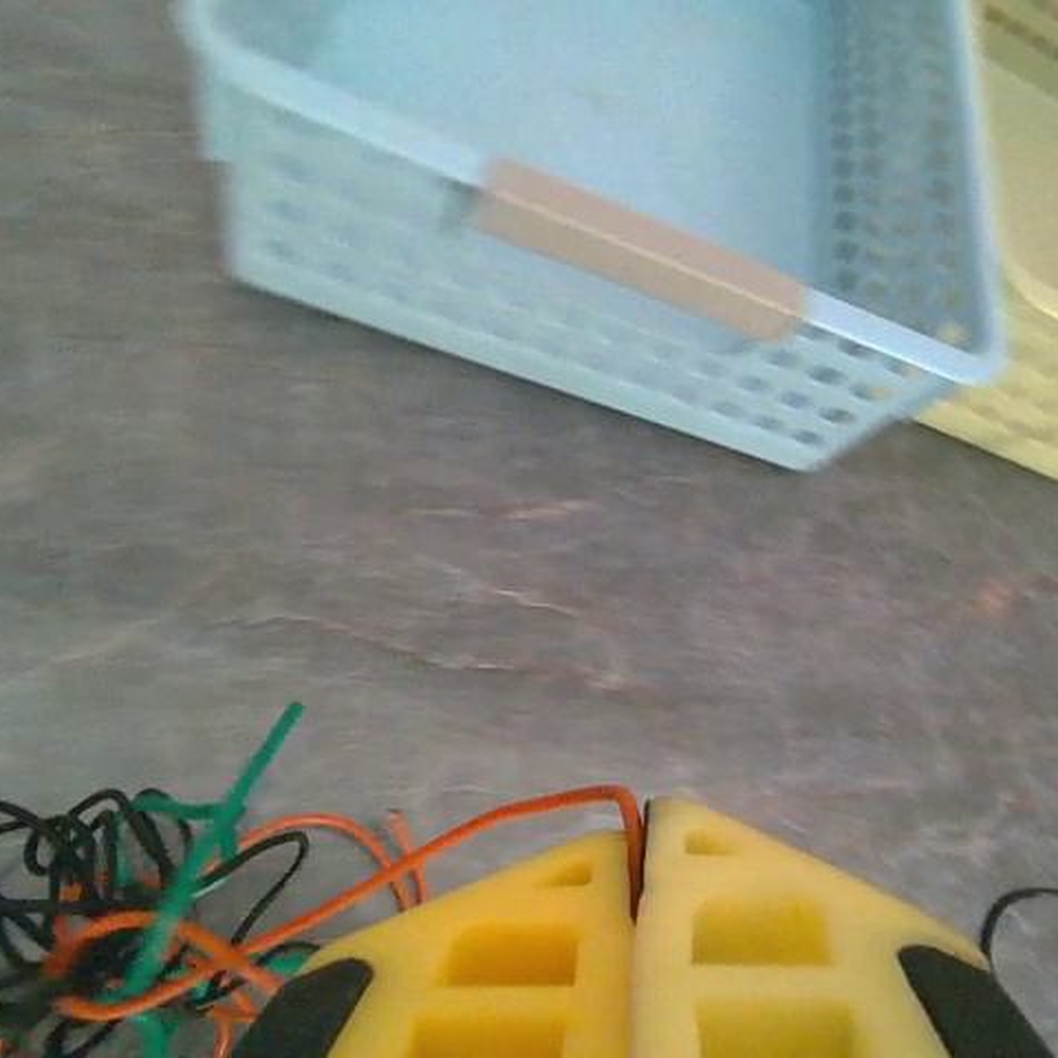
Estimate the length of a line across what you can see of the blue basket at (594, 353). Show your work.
Actual span ≈ 21.2 cm
Opposite edges: (225, 235), (992, 235)
Span in pixels = 992 − 225 = 767 px
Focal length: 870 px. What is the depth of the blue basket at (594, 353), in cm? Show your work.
Distance = focal length × actual span / span in pixels = 870 × 21.2 / 767 = 24.0 cm
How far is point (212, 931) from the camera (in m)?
0.182
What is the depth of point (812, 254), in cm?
34.2
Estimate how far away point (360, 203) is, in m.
0.202
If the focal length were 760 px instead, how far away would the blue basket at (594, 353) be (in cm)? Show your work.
Distance = focal length × actual span / span in pixels = 760 × 21.2 / 767 = 21.0 cm
